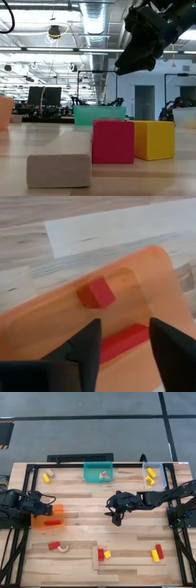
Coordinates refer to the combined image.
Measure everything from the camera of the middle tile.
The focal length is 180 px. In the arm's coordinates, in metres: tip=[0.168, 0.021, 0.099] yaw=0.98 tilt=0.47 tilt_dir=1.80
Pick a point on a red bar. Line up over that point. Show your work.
Red bar: at (120, 342)
Spot straight below the gripper: (88, 310)
Gap right in the image ~ 0.033 m
Gap up in the image ~ -0.036 m
Image right, in the arm's axes = (cos(yaw), sin(yaw)) = (cos(0.98), sin(0.98)) = (0.557, 0.830)
Image up, in the arm's axes = (-sin(yaw), cos(yaw)) = (-0.830, 0.557)
Move = gap right * image right + gap up * image up = 0.033 * (0.557, 0.830) + (-0.036) * (-0.830, 0.557) = (0.048, 0.007) m
New position = tip + move = (0.168, 0.021) + (0.048, 0.007) = (0.216, 0.028) m
Distance to move = sqrt(0.048**2 + 0.007**2) = 0.049 m
Lined up to begin with (within 0.02 m)? 0.049 >= 0.02, so no
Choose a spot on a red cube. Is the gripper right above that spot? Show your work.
Red cube: at (96, 293)
Spot straight below the gripper: (88, 310)
Gap right in the image ~ 0.000 m
Gap up in the image ~ 0.021 m
Image right, in the arm's axes = (cos(yaw), sin(yaw)) = (cos(0.98), sin(0.98)) = (0.557, 0.830)
Image up, in the arm's axes = (-sin(yaw), cos(yaw)) = (-0.830, 0.557)
Move = gap right * image right + gap up * image up = 0.000 * (0.557, 0.830) + 0.021 * (-0.830, 0.557) = (-0.017, 0.012) m
New position = tip + move = (0.168, 0.021) + (-0.017, 0.012) = (0.151, 0.033) m
Distance to move = sqrt((-0.017)**2 + 0.012**2) = 0.021 m
Lined up (within 0.02 m)? 0.021 >= 0.02, so no
